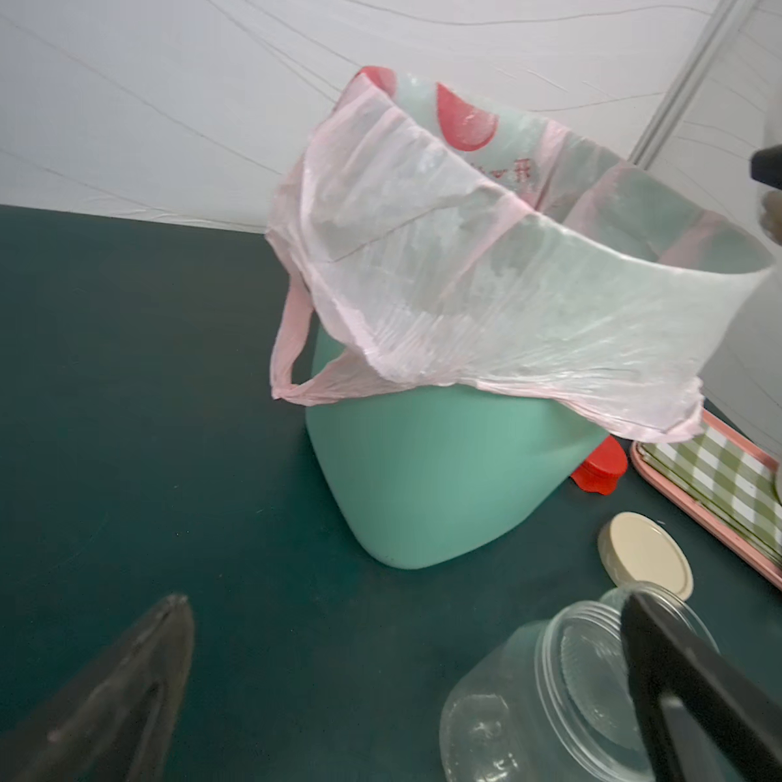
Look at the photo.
wrist view, how much up or down to line the jaws with the jar @ <539, 718>? (Unit: cm) Down: 11.7cm
6.1cm forward along the gripper axis — would that still leave it short of the jar @ <539, 718>? No
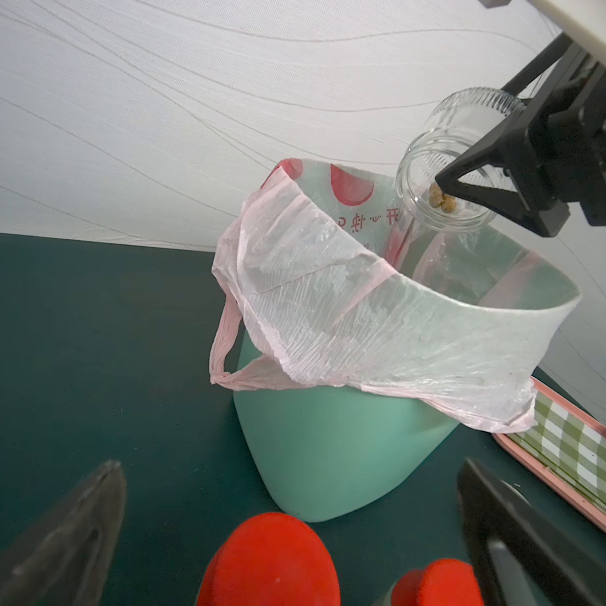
wrist view, how much up or down to line the jaws with the lid @ <272, 564>? (Unit: cm) Down: 10.2cm
1cm forward along the gripper axis — would that still leave it short of the lid @ <272, 564>? Yes
